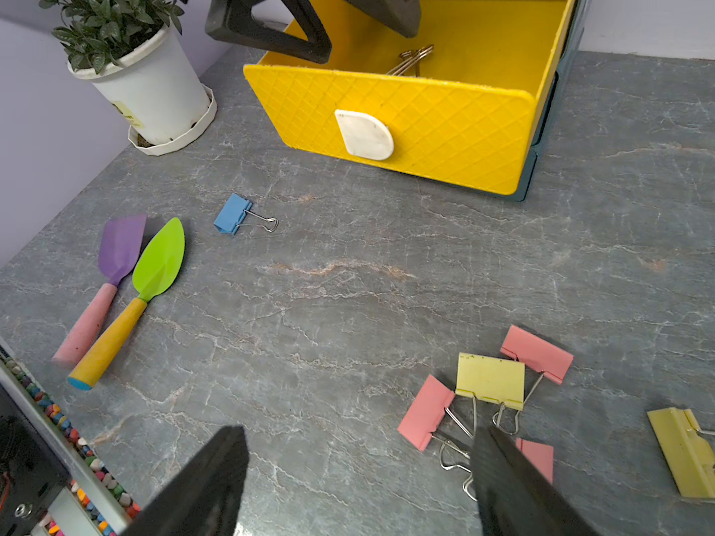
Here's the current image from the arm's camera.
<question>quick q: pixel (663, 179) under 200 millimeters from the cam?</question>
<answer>nope</answer>
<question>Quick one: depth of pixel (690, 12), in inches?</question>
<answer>I'd say 15.5 inches.</answer>
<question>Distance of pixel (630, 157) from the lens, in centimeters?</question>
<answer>37.4 centimeters, roughly.</answer>
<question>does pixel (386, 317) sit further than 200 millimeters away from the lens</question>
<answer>yep</answer>
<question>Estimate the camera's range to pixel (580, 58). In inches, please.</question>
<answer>18.3 inches.</answer>
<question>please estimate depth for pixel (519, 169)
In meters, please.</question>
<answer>Approximately 0.188 meters.</answer>
